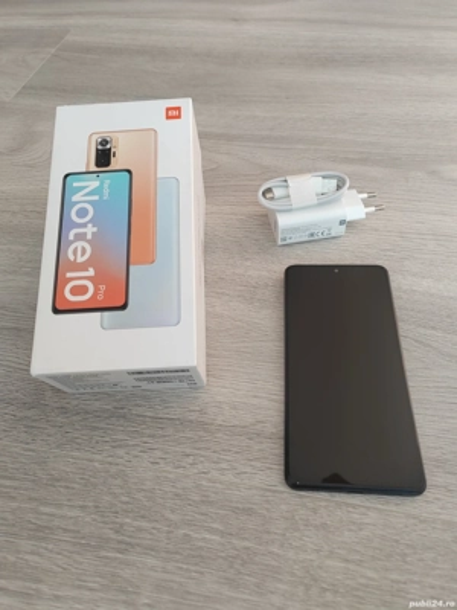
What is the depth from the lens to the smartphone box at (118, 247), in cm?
31.0
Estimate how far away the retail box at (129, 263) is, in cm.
31.0
